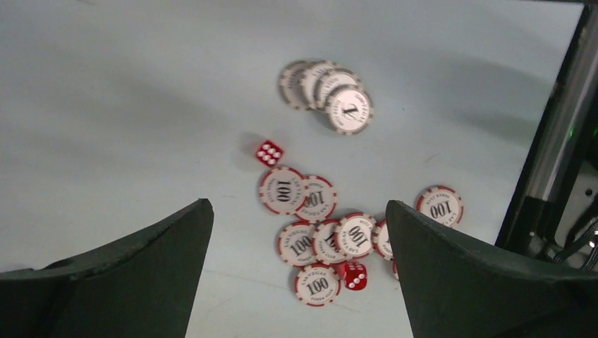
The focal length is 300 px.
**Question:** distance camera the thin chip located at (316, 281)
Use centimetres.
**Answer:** About 25.7 centimetres from the camera.

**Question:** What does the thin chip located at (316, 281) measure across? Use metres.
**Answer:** Around 0.039 metres across.

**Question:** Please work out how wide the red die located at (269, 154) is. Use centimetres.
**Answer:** Maybe 1.8 centimetres.

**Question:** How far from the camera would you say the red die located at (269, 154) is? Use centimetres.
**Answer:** It's roughly 23.5 centimetres from the lens.

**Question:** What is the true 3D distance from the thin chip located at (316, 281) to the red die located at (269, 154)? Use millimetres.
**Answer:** About 115 millimetres apart.

